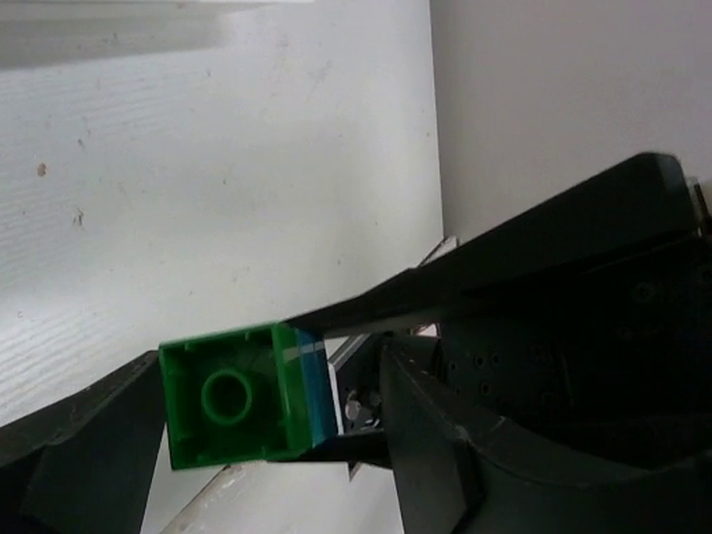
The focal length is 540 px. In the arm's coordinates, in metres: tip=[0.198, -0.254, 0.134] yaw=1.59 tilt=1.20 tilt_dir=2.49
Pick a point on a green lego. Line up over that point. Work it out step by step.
Green lego: pixel (234, 390)
Going straight down, the gripper lands at: (281, 361)
Offset right in the picture: about -0.016 m
Offset up in the picture: about -0.005 m
Picture right, in the arm's axes = (cos(yaw), sin(yaw)) = (cos(1.59), sin(1.59)) = (-0.019, 1.000)
Picture up, in the arm's axes = (-sin(yaw), cos(yaw)) = (-1.000, -0.019)
Move = offset right * picture right + offset up * picture up = -0.016 * (-0.019, 1.000) + (-0.005) * (-1.000, -0.019) = (0.005, -0.016) m
Goal = tip + move = (0.198, -0.254) + (0.005, -0.016) = (0.203, -0.270) m
Length of the move = sqrt(0.005^2 + (-0.016)^2) = 0.017 m
Lined up already (within 0.02 m)? 0.017 < 0.02, so yes
